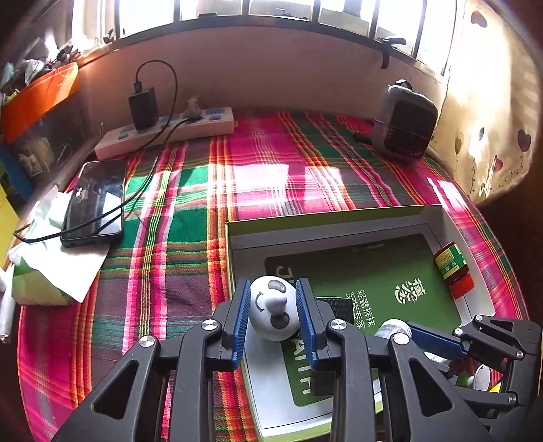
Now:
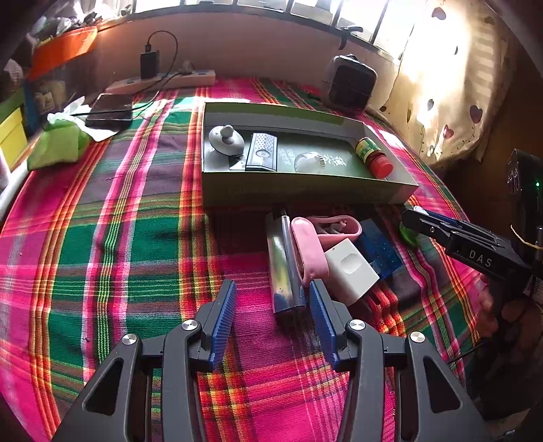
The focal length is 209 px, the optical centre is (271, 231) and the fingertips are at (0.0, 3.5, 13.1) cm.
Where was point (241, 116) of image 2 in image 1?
[287, 232]
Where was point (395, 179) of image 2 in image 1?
[474, 300]
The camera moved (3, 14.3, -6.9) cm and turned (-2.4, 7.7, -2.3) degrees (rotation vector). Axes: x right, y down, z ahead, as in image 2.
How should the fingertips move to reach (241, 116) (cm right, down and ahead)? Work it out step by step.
Same point in image 1: (287, 232)
Lens distortion: too large to triangulate
Estimated depth ≈ 24.1 cm
Right of the camera ≈ -3.8 cm
Down from the camera ≈ -14.8 cm
Offset = (right, down, depth) - fingertips = (-3.8, -14.8, 24.1) - (0.0, 3.5, 13.1) = (-3.8, -18.3, 11.0) cm
Would closing now pinch that exact spot? no
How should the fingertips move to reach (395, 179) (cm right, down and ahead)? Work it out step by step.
Same point in image 1: (474, 300)
Lens distortion: too large to triangulate
Estimated depth ≈ 24.0 cm
Right of the camera ≈ 16.8 cm
Down from the camera ≈ -7.0 cm
Offset = (right, down, depth) - fingertips = (16.8, -7.0, 24.0) - (0.0, 3.5, 13.1) = (16.8, -10.5, 10.9) cm
Would closing now pinch that exact spot? no
